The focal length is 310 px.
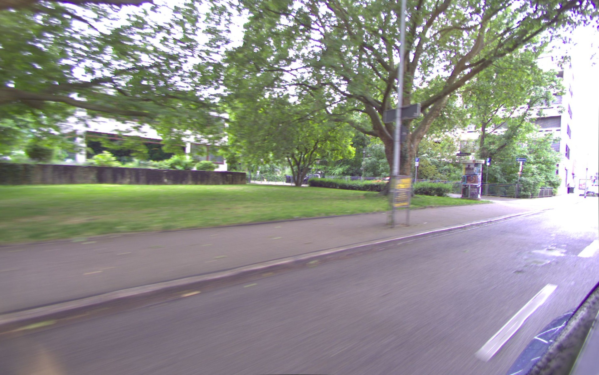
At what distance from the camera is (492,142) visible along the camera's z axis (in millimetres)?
31157

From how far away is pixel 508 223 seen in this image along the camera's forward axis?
38.4 feet

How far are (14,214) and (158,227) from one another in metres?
3.07

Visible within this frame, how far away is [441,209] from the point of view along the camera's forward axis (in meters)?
14.3

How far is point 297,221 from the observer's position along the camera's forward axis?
938 centimetres

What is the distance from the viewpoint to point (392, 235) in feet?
26.0

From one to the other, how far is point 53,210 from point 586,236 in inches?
611

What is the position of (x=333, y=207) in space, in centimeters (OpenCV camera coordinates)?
(144, 87, 1169)

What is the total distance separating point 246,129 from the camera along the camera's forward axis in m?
16.7

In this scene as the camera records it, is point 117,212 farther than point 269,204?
No

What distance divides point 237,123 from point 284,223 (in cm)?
871

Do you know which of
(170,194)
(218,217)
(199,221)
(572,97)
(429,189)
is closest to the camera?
(199,221)

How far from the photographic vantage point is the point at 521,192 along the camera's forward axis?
27.8 m

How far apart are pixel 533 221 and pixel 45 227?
1567 centimetres

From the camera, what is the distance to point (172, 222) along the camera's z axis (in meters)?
7.66

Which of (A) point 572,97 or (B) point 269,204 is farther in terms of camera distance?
(A) point 572,97

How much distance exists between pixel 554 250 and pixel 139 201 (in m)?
13.0

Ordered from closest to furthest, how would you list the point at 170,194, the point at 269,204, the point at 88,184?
the point at 269,204 < the point at 170,194 < the point at 88,184

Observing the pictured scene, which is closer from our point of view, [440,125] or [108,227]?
[108,227]

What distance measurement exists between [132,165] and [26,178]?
22.4 ft

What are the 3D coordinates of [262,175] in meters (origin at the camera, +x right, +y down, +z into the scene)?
(-5.78, -1.38, 54.75)

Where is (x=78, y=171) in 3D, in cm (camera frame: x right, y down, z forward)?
(-1476, -79, 2109)

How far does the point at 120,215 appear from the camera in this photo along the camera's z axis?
8025mm
